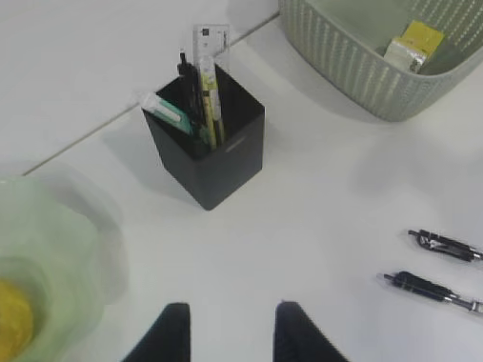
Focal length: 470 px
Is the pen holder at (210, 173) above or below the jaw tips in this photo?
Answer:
above
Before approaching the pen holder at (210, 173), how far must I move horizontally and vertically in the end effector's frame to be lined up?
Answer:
1.6 cm left, then 3.7 cm down
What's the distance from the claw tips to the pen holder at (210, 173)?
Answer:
27.7 cm
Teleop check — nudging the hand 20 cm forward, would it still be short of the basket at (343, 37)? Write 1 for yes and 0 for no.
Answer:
1
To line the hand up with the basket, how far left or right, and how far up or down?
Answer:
10.1 cm right, then 6.8 cm up
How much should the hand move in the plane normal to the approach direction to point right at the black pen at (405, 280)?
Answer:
15.3 cm right, then 13.0 cm down
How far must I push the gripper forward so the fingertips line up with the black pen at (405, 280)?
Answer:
26.2 cm
